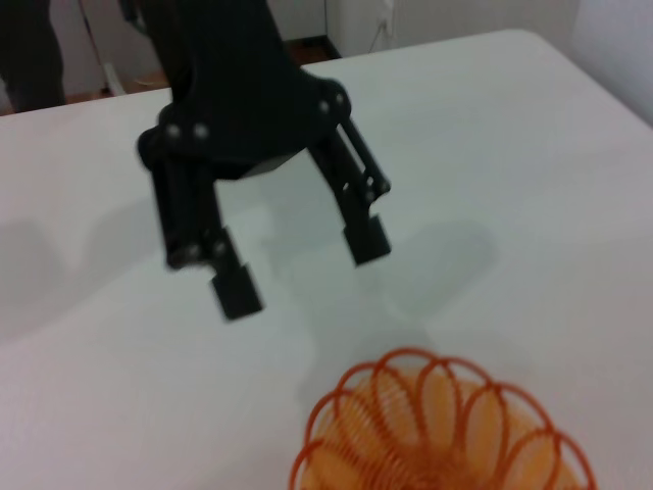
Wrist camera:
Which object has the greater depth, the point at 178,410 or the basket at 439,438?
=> The point at 178,410.
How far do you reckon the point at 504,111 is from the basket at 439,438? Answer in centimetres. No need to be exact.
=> About 39 cm.
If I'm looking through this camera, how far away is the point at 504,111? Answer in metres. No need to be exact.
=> About 0.62 m.
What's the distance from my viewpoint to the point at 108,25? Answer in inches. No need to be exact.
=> About 73 in.
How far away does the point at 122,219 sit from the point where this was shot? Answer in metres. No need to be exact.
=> About 0.50 m.
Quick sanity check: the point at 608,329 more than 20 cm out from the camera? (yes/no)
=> Yes.
